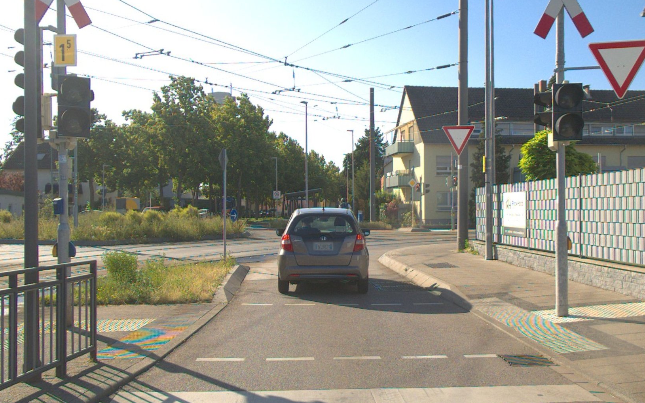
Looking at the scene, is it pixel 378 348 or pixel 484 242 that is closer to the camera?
pixel 378 348

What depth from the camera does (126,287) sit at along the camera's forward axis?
434 inches

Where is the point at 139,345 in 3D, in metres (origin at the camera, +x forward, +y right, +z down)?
(7.17, -2.04, 1.53)

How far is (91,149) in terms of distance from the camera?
62.7m

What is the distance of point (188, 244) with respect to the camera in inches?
1026

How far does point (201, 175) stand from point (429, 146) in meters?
22.2

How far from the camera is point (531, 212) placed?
14122mm

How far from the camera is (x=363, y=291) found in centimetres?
1138

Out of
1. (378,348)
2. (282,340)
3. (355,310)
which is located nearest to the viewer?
(378,348)

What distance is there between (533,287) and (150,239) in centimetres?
1908

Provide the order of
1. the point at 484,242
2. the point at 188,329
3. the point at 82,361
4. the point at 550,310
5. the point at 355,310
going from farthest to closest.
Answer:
the point at 484,242, the point at 355,310, the point at 550,310, the point at 188,329, the point at 82,361

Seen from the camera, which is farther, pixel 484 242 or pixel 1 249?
pixel 1 249

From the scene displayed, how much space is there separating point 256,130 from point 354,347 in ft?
200

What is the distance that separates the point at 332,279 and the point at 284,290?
0.90 metres

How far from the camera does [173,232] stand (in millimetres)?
28043

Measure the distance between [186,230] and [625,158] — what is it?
1618 inches

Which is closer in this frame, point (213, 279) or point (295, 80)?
point (213, 279)

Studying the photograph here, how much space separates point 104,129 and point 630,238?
5872 centimetres

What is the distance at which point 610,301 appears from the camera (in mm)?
9385

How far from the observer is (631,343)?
22.6 feet

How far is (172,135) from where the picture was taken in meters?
58.3

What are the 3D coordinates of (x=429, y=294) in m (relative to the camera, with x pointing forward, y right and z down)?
(11.49, 1.93, 1.61)

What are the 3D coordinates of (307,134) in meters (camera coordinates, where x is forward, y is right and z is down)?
(46.20, -1.10, -4.62)
